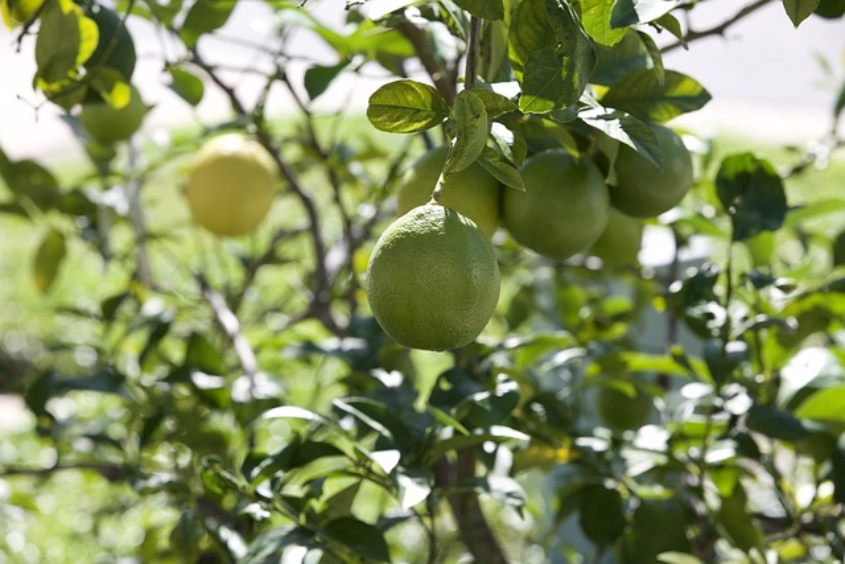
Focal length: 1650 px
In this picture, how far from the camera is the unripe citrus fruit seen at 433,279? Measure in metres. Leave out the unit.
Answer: 0.840
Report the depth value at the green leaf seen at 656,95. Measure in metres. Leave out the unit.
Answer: 0.978
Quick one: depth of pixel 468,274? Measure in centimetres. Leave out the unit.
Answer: 84.3
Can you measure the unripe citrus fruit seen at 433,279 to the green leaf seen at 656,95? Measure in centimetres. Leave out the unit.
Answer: 22.0
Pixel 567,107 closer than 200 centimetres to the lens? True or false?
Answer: True.
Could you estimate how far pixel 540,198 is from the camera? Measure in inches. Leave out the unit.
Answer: 38.3
